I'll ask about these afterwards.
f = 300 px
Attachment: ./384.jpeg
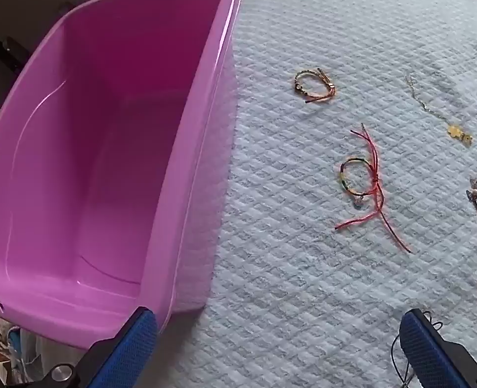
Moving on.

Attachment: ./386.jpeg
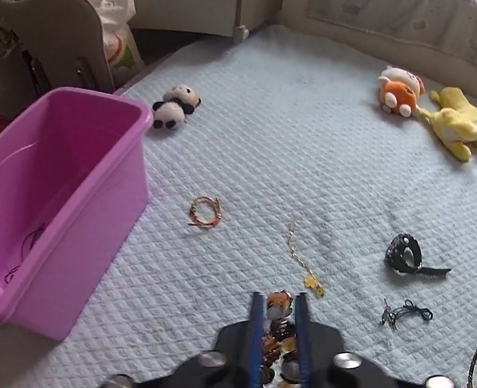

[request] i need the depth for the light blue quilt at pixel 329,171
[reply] 59.5 centimeters
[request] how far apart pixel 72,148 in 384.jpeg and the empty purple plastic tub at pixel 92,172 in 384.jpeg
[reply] 5.2 centimeters
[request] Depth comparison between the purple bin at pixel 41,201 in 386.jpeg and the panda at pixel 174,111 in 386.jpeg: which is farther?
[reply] the panda
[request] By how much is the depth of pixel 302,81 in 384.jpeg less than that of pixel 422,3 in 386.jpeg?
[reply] 40.6 centimeters
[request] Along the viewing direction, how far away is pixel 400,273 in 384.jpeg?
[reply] 29.0 centimeters
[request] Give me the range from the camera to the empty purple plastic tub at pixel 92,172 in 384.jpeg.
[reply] 40.7 centimeters
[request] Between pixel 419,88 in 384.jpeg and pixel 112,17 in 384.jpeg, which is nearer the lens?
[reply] pixel 112,17 in 384.jpeg
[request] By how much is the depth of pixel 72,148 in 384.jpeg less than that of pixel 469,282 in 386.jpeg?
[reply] 6.7 centimeters
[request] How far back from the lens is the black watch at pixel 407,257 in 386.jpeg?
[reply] 47.6 centimeters
